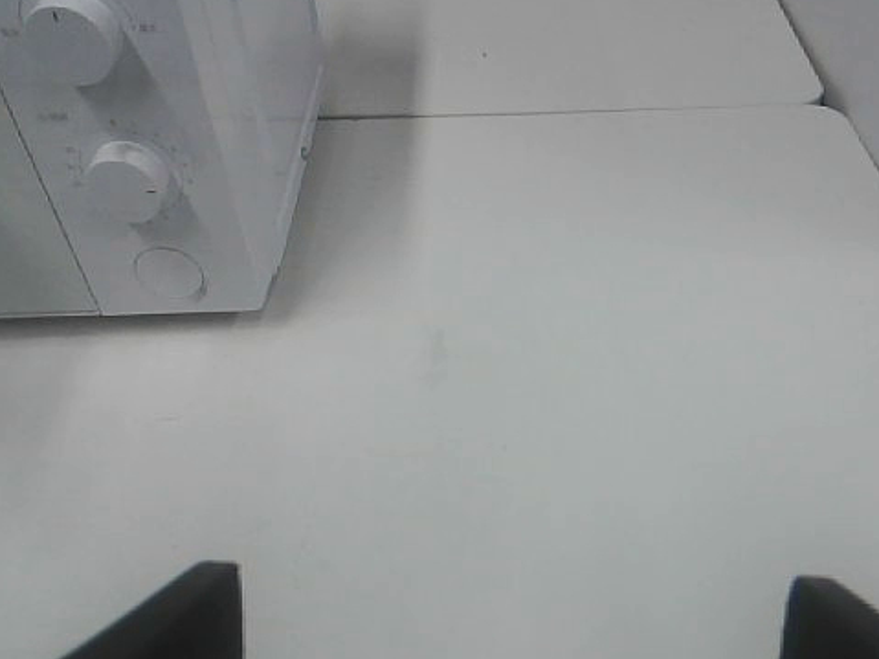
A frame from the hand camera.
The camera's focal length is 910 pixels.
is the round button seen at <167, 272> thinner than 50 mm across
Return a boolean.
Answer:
True
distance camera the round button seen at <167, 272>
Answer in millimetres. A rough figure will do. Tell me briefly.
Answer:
Looks like 500 mm.
